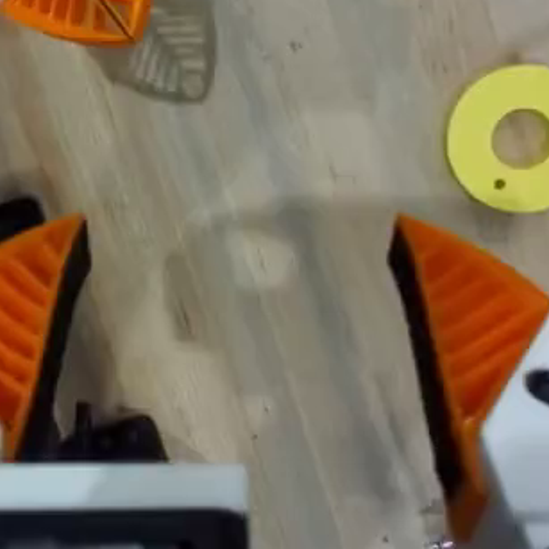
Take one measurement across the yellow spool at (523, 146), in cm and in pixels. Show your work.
Real size ~ 8.9 cm
Endpoints: (523, 65), (523, 211)
Apparent size = 211 - 65 = 146 px
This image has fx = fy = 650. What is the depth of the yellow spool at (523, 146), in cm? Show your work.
Depth = focal length * real size / apparent size = 650 * 8.9 / 146 = 39.6 cm
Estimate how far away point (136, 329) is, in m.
0.45
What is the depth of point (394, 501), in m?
0.44
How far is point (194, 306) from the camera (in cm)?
44.6
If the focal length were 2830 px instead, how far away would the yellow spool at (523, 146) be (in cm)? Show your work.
Depth = focal length * real size / apparent size = 2830 * 8.9 / 146 = 172.5 cm
